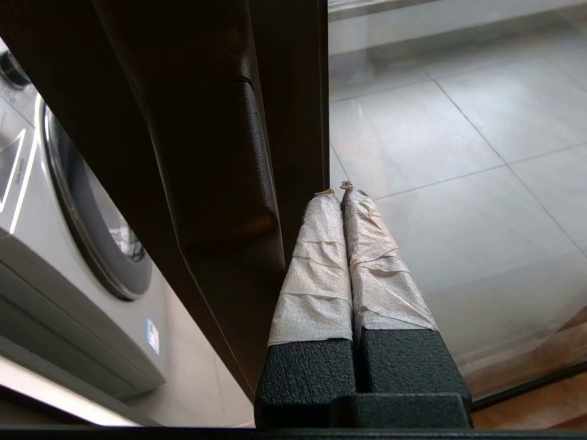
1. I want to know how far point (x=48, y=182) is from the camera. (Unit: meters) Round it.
About 0.64 meters.
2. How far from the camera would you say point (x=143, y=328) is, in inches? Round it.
About 37 inches.
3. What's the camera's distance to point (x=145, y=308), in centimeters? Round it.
About 98 centimeters.
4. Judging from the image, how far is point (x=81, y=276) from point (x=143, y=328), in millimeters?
About 298 millimeters.
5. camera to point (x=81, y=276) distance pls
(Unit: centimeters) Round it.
About 68 centimeters.
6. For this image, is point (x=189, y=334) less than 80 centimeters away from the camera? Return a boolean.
False
